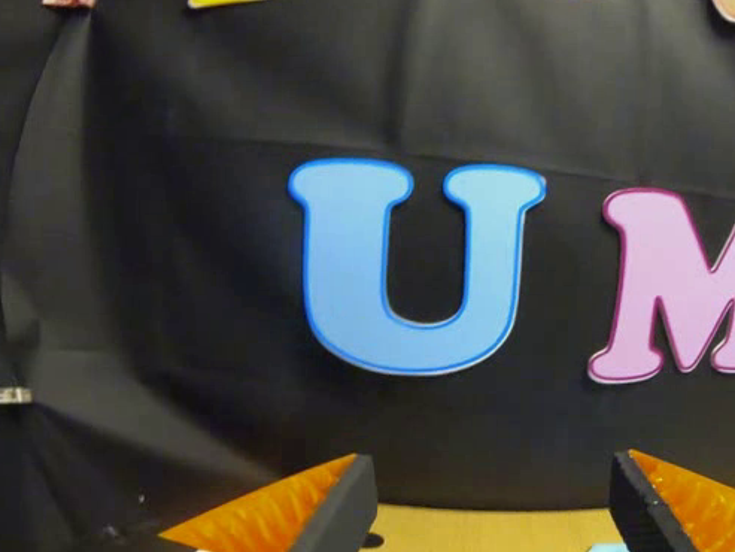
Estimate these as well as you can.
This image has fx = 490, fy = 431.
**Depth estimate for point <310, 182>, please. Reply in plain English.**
The z-distance from the camera to point <310, 182> is 62 cm.

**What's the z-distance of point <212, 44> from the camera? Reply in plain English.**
In this image, the depth of point <212, 44> is roughly 62 cm.

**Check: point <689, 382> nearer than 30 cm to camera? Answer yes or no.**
no

